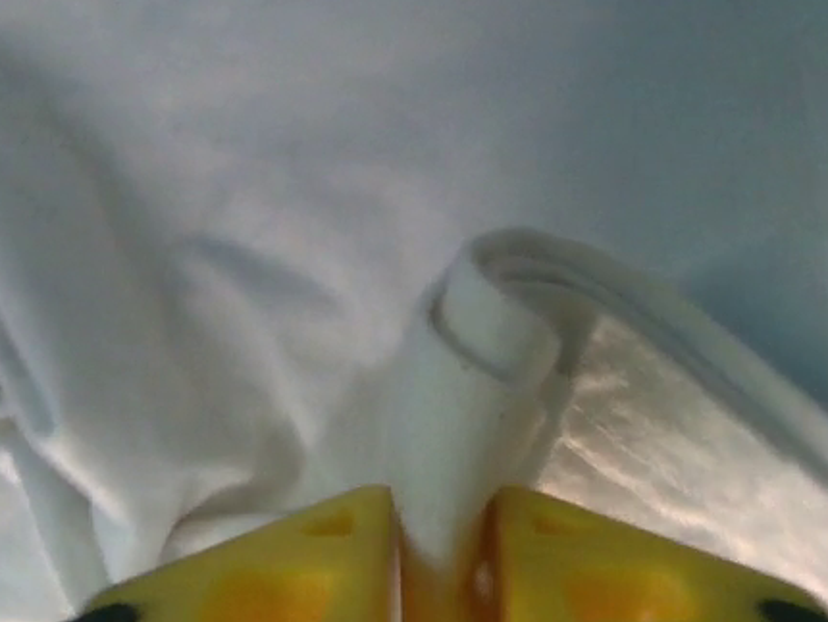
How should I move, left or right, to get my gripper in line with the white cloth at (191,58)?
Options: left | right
left
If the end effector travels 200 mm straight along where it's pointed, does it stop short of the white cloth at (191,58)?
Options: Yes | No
No
